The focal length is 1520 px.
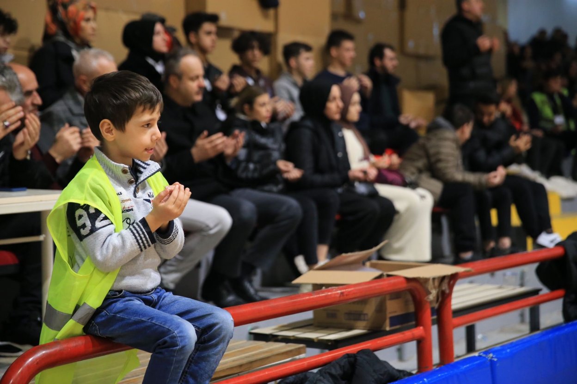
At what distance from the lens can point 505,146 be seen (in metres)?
11.5

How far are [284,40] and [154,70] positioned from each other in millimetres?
4000

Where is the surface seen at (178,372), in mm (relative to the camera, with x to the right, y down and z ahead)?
(-249, 410, 3443)

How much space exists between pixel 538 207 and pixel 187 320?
24.6 feet

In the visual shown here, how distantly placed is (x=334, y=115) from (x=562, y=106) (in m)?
7.82

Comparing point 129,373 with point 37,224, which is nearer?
point 129,373

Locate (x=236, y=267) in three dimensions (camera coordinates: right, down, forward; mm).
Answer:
(-251, 367, 7328)

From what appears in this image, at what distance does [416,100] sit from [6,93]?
922cm

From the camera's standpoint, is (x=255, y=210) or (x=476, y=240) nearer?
(x=255, y=210)

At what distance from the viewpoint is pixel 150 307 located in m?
3.52

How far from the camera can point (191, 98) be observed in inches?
303

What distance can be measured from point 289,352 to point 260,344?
21 centimetres

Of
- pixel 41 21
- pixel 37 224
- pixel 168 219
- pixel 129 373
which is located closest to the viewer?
pixel 168 219

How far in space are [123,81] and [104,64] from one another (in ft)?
11.5

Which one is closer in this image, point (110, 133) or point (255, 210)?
point (110, 133)

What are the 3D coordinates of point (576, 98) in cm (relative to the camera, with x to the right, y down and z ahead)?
(327, -106, 1722)

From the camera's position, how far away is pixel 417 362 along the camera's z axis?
5453mm

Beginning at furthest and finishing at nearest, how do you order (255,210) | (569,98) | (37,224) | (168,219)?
(569,98)
(255,210)
(37,224)
(168,219)

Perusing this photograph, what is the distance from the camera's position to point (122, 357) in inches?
152

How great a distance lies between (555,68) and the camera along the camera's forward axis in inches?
669

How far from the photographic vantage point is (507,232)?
1063 centimetres

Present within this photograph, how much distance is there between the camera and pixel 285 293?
26.8ft

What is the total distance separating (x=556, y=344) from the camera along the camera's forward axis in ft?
18.1
